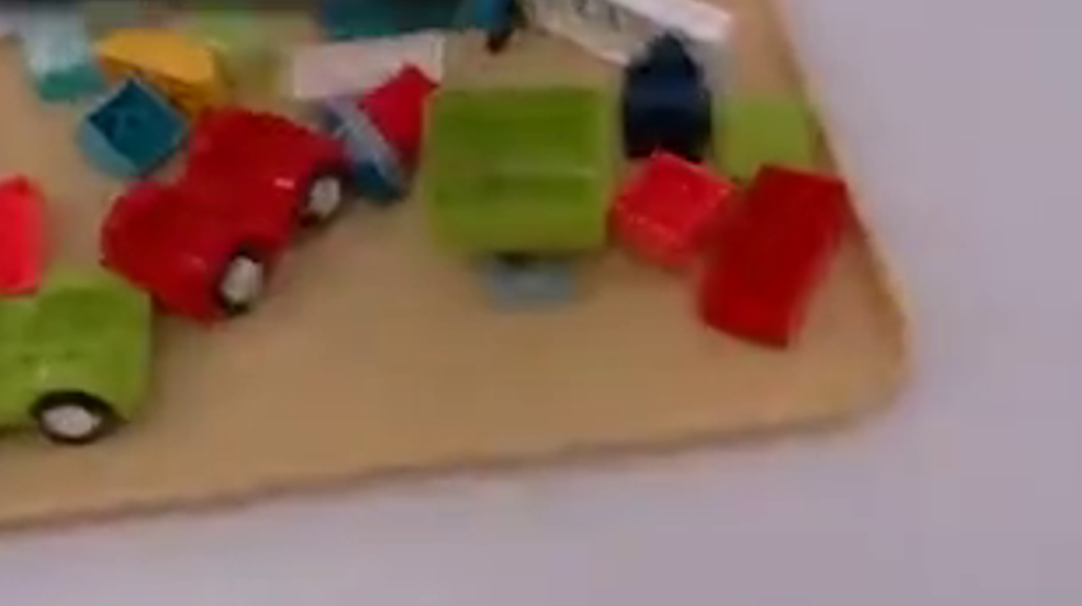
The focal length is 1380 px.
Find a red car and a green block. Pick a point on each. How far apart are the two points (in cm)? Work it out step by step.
Red car: pixel (229, 211), depth ≈ 51.0 cm
Green block: pixel (519, 169), depth ≈ 48.9 cm
Gap in the image plane ≈ 10.6 cm
Depth gap = 51.0 − 48.9 = 2.1 cm
Distance = √(gap in the image plane² + depth gap²) = √(10.6² + 2.1²) = 10.8 cm
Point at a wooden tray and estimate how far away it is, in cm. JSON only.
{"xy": [432, 422], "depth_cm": 46.3}
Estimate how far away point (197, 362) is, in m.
0.498
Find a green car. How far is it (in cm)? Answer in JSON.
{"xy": [22, 355], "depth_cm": 48.4}
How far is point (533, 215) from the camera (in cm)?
47.5
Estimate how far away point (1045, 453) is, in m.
0.424
